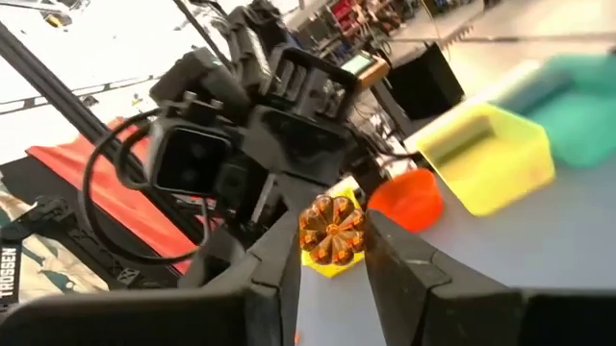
which one is more distant the orange pumpkin near (x=331, y=231) or the spot at (x=574, y=101)
the spot at (x=574, y=101)
Checking: how far is the spot at (x=44, y=187) from my camera right now? Roughly is fine.
roughly 1.91 m
Of the spot at (x=389, y=320) and the spot at (x=119, y=23), is the latter farther from the camera? Yes or no?
yes
